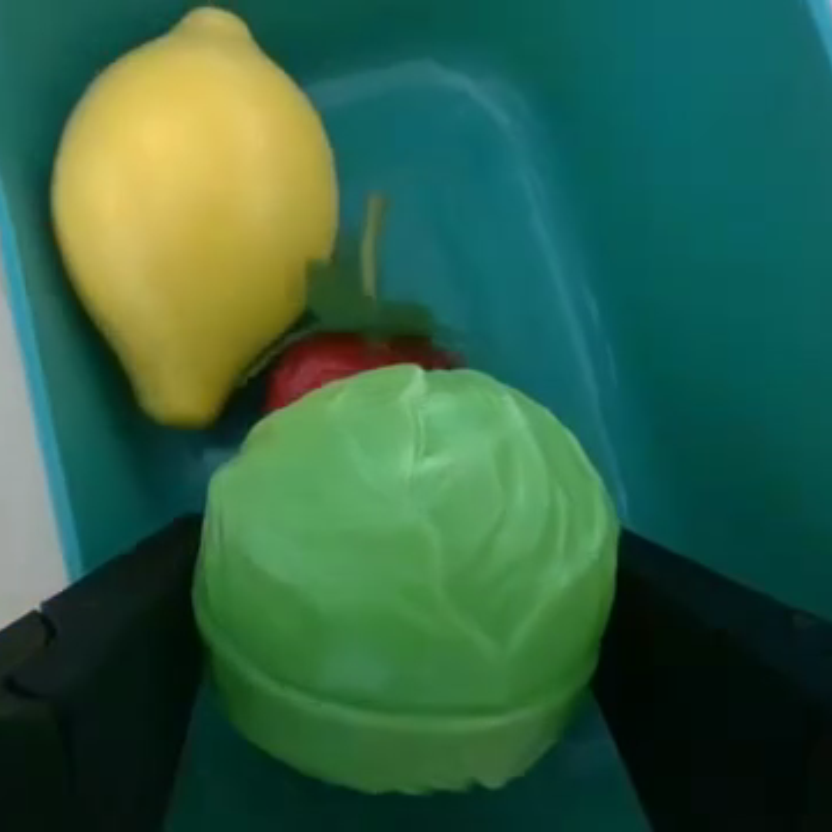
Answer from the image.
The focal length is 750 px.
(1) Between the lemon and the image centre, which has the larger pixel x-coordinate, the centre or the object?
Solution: the centre
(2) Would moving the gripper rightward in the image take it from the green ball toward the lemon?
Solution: no
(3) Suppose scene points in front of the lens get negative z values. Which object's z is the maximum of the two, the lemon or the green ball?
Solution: the green ball
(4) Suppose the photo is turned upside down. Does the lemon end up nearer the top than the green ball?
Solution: no
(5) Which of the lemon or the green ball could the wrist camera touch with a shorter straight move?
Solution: the green ball
